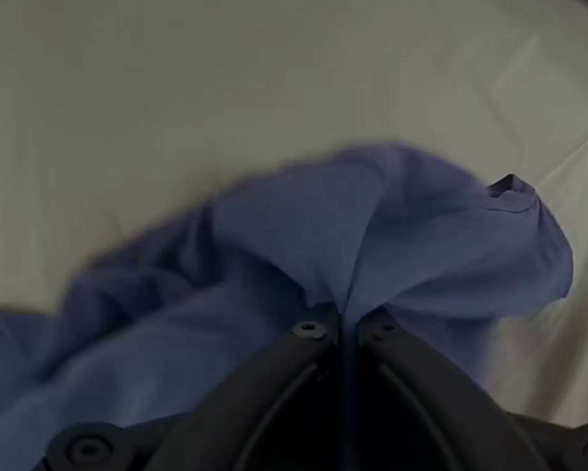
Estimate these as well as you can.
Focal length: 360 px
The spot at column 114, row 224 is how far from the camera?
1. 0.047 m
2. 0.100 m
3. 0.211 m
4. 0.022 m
3
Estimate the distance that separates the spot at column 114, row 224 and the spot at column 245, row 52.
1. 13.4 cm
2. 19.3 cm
2
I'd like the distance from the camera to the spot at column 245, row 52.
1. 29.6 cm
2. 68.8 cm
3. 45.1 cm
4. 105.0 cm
1
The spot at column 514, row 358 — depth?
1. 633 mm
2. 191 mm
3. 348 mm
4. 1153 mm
2
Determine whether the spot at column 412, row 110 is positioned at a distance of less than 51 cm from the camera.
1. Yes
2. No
1
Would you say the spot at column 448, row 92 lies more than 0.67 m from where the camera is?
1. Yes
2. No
2
